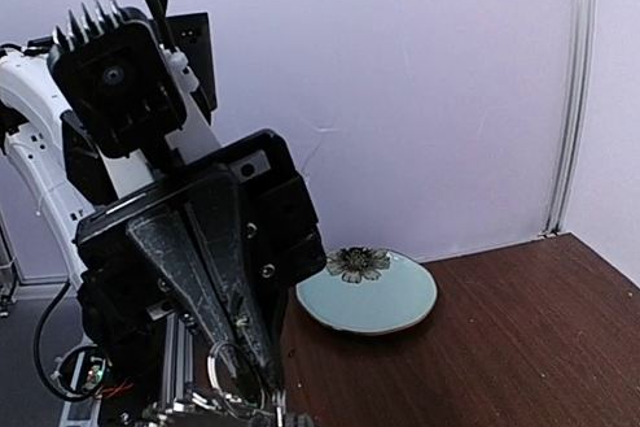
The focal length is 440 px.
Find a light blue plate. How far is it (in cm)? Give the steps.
Pixel: (371, 291)
Edges: (297, 291), (437, 291)
Size in pixels = 437 - 297 = 140 px
Actual size: about 19.6 cm
Depth = focal length * actual size / size in pixels = 440 * 19.6 / 140 = 61.6 cm
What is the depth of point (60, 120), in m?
0.324
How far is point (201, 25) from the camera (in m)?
0.222
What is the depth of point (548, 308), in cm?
53.9
